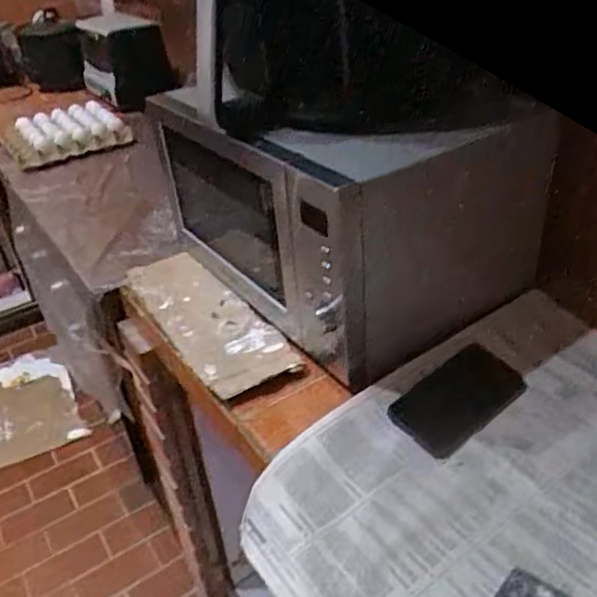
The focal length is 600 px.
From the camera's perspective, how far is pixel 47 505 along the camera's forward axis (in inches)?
68.25

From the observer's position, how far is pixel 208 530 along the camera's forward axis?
3.990 ft

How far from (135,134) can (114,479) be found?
100.6cm

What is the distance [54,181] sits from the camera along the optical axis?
131.9 cm

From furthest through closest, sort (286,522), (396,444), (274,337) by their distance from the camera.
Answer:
(274,337), (396,444), (286,522)

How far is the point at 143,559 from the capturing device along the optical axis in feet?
5.159

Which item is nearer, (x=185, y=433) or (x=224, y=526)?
(x=185, y=433)

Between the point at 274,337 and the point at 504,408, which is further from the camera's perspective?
the point at 274,337

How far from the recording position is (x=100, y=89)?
1728 millimetres

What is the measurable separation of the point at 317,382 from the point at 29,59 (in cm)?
180.0

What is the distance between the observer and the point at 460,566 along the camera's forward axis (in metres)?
0.537

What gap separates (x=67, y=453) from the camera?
189.8cm

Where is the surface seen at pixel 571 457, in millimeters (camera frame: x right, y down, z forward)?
(281, 164, 614)

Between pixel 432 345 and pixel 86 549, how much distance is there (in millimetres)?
1329

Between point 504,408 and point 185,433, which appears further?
point 185,433

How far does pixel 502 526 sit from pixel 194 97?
0.654 metres

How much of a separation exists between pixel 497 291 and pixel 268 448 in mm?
364

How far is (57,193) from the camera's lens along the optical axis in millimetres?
1286

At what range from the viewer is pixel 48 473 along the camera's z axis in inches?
73.14

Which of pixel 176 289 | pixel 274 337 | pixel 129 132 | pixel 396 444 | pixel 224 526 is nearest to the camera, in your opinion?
pixel 396 444

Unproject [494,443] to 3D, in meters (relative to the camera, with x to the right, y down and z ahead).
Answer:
(0.212, 0.156, 0.644)

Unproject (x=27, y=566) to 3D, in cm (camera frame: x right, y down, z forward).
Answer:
(-73.8, 72.8, 162.2)

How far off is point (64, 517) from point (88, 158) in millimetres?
1012
